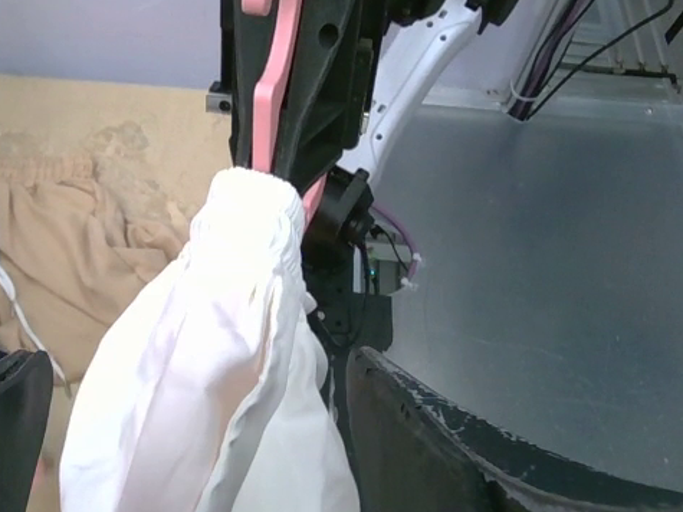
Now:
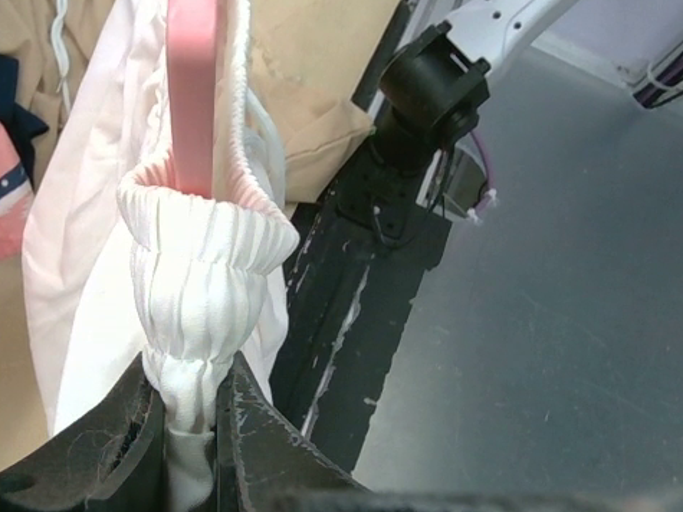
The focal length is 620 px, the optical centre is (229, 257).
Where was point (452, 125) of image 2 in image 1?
[352, 231]
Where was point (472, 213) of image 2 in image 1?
[405, 281]
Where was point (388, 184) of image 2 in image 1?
[324, 286]
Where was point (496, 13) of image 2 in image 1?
[360, 133]
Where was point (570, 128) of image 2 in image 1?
[464, 166]
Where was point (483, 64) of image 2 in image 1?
[362, 172]
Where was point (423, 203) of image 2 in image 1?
[360, 290]
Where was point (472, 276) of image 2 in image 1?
[425, 340]
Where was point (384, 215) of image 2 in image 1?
[329, 316]
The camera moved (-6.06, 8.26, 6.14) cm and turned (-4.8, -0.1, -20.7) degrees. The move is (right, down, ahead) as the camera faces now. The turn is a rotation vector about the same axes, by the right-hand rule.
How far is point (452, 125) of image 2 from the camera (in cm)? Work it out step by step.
Same point in image 1: (352, 231)
Lens distortion: small
With the camera's turn undone = (352, 231) rotated by (4.8, 0.1, 20.7) degrees = (364, 226)
Shift in y = 226 - 125 = 101 px
Pixels from centre = 226 - 257 = -31 px
Depth = (focal length * move down - pixels from centre * move ahead) / shift = (620 * 8.26 - (-31) * 6.14) / 101 = (5121.2 - (-190.34)) / 101 = 5311.54 / 101 = 52.6 cm
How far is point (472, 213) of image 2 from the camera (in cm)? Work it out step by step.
Same point in image 1: (405, 281)
Lens distortion: small
With the camera's turn undone = (405, 281) rotated by (4.8, 0.1, 20.7) degrees = (395, 291)
Shift in y = 291 - 213 = 78 px
Pixels from centre = 291 - 257 = 34 px
Depth = (focal length * move down - pixels from centre * move ahead) / shift = (620 * 8.26 - 34 * 6.14) / 78 = (5121.2 - 208.76) / 78 = 4912.44 / 78 = 63.0 cm
